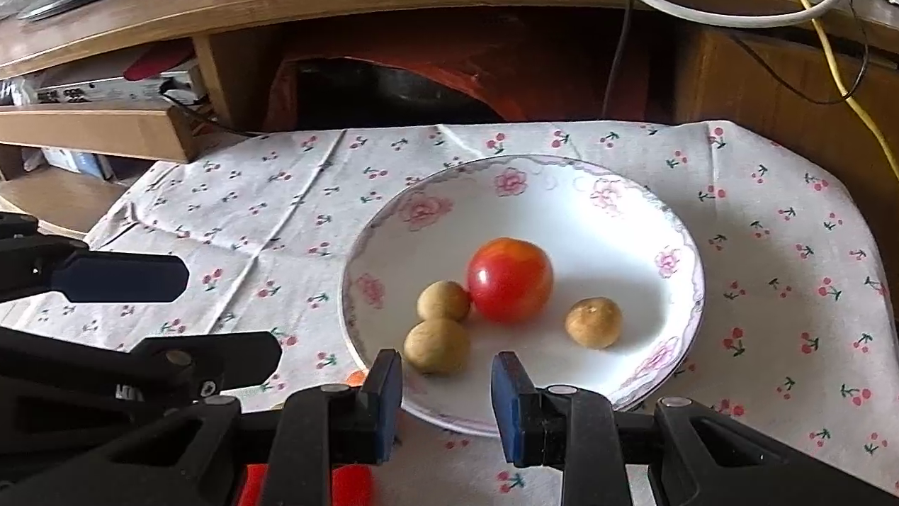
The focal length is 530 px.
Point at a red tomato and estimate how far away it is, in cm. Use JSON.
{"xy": [509, 279], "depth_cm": 24.7}
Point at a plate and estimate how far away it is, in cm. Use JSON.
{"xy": [646, 203], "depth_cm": 28.1}
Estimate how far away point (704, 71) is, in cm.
32.0
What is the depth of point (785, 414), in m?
0.21
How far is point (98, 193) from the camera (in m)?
0.68
